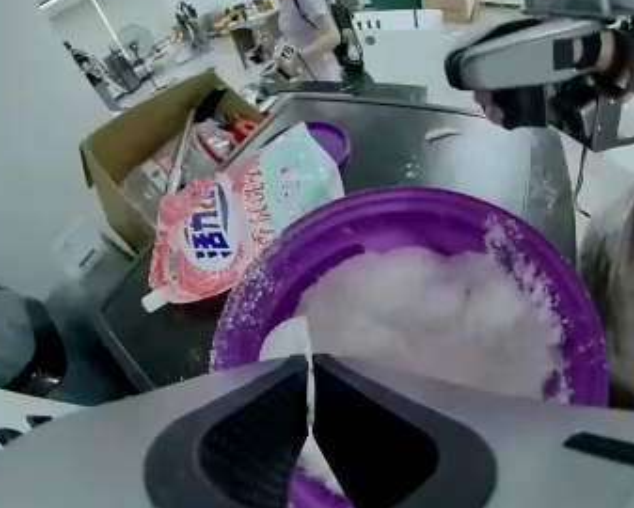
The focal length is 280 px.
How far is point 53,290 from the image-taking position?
0.90m

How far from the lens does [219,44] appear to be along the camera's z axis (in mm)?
4247

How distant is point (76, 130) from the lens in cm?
85.2

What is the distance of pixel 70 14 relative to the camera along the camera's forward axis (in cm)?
251.5

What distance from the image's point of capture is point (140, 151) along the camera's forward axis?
2.485ft

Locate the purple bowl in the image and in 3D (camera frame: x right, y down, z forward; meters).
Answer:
(260, 279), at (-0.030, 0.014, 0.148)

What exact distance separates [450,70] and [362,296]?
153mm

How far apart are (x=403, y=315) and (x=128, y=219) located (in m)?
0.76

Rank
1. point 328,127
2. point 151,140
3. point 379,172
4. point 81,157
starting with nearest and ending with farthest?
point 379,172
point 328,127
point 81,157
point 151,140

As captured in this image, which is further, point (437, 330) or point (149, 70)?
point (149, 70)

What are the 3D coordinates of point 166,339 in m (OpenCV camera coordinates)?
(-0.182, 0.109, 0.321)

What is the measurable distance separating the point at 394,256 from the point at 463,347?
70mm

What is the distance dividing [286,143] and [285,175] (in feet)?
0.15

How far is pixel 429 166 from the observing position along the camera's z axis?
1.208 feet

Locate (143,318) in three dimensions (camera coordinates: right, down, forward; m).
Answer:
(-0.229, 0.092, 0.343)

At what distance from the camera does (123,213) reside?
67.3 cm

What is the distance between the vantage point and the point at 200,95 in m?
0.85

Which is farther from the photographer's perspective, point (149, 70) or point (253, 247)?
point (149, 70)
